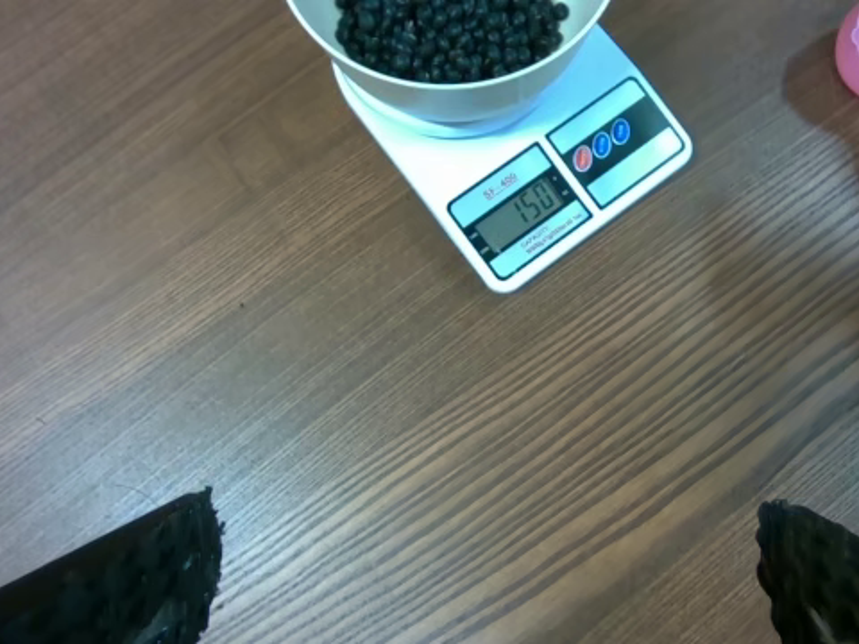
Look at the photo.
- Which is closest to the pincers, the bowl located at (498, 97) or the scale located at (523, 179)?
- Closest is the bowl.
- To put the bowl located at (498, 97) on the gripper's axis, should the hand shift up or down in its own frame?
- The gripper should go up.
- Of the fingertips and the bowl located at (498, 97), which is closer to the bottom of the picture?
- The fingertips are nearer the bottom of the picture than the bowl located at (498, 97).
